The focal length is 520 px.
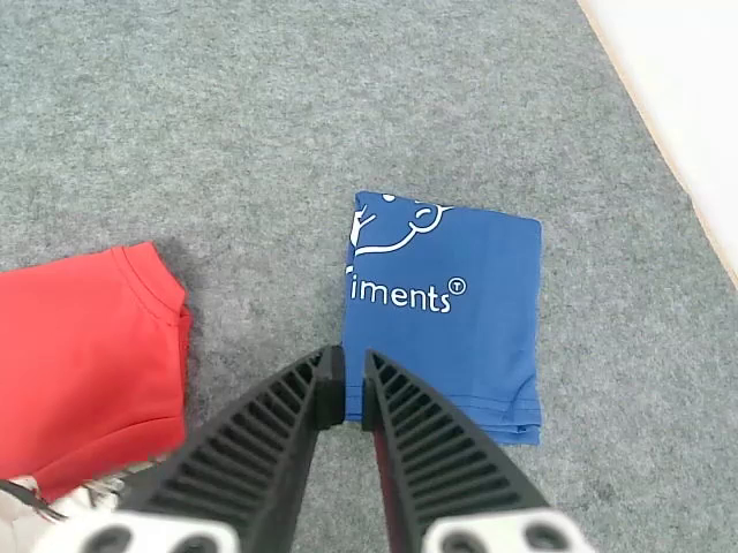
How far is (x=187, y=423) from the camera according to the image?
12.87 inches

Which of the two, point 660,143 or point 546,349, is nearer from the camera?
point 546,349

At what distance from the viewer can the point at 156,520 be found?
72 mm

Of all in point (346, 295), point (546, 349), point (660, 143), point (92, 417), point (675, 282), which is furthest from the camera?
point (660, 143)

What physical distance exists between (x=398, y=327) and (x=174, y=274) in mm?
157

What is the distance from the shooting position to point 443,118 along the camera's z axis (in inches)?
17.70

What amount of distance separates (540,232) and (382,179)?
13.0cm

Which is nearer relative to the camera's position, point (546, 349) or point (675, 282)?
point (546, 349)

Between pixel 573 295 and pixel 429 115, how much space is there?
0.19 metres

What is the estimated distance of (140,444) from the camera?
1.000ft

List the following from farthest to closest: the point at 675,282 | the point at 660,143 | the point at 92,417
the point at 660,143, the point at 675,282, the point at 92,417

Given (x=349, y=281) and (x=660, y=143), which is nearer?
(x=349, y=281)

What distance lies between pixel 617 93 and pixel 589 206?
13.4 cm

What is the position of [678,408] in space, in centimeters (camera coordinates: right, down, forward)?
(22.8, 10.1, 40.0)

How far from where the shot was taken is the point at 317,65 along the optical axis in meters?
0.44

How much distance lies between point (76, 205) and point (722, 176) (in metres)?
0.52

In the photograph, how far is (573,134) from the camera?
0.47m

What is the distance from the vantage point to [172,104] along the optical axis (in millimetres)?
401

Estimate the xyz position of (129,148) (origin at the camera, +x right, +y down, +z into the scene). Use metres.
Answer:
(-0.183, -0.095, 0.382)

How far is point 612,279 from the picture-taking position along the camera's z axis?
428 mm

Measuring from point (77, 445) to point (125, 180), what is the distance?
18.2 cm

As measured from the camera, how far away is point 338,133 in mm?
423

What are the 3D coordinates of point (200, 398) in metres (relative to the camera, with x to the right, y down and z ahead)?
(-0.115, 0.077, 0.333)
